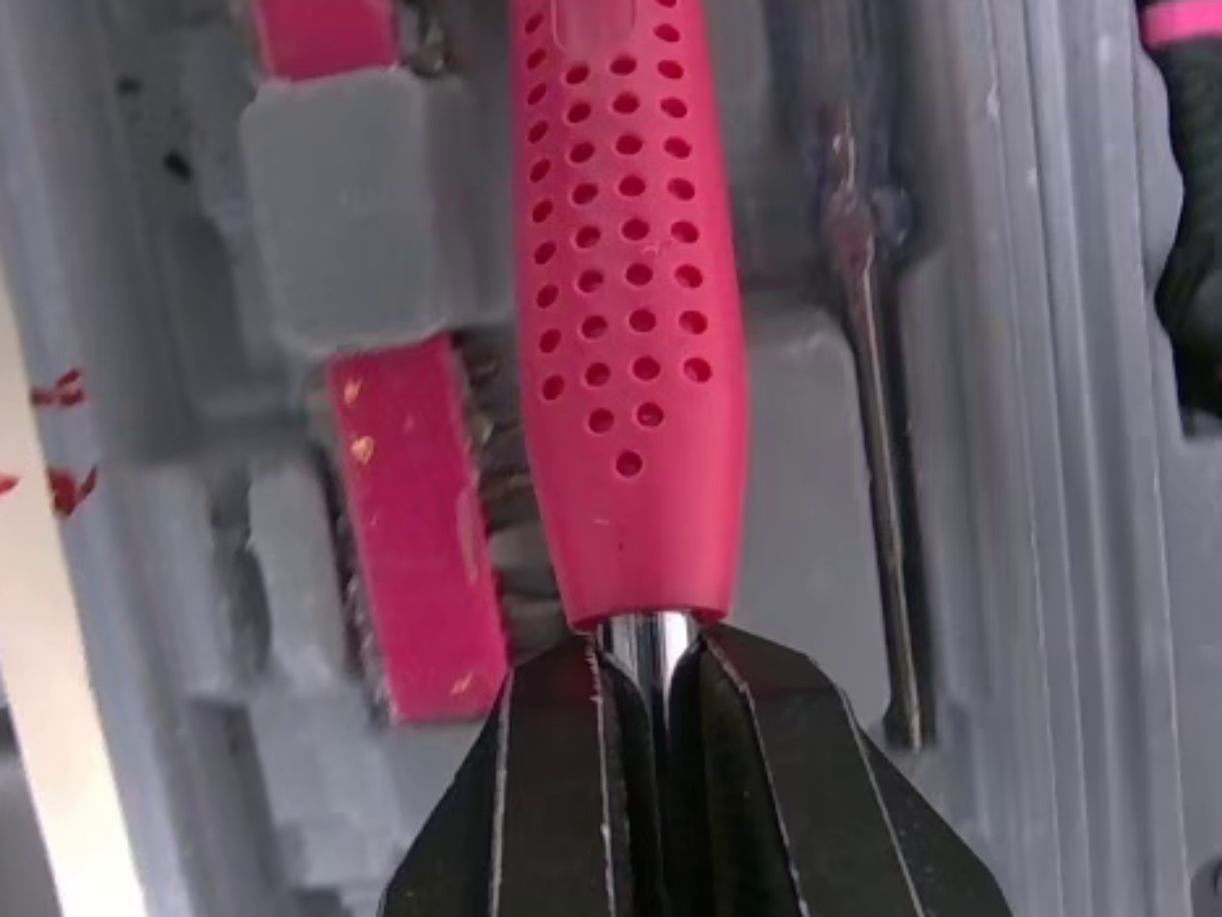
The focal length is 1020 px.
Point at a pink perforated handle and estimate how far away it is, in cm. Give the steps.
Location: (630, 267)
Edges: (518, 304), (740, 296)
Apparent size = √((740 - 518)² + (304 - 296)²) = 222 px
True size ≈ 2.2 cm
Depth = focal length · true size / apparent size = 1020 · 2.2 / 222 = 10.1 cm
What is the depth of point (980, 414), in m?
0.117
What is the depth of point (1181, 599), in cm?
11.9
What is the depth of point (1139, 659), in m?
0.119
